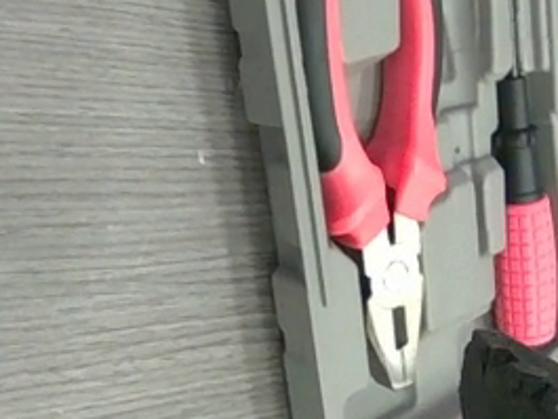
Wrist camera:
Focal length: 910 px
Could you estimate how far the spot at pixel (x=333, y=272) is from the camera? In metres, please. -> About 0.260 metres
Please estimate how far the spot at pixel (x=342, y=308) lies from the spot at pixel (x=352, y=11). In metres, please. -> About 0.084 metres
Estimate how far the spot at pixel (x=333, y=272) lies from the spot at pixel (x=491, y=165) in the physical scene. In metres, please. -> About 0.079 metres
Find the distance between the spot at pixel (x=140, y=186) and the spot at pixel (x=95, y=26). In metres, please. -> About 0.043 metres
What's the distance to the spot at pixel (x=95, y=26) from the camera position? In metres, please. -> About 0.225 metres
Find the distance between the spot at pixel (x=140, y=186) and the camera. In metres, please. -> About 0.241 metres
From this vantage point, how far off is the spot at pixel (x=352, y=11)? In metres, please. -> About 0.253 metres
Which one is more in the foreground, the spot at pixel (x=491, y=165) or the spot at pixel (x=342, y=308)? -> The spot at pixel (x=342, y=308)
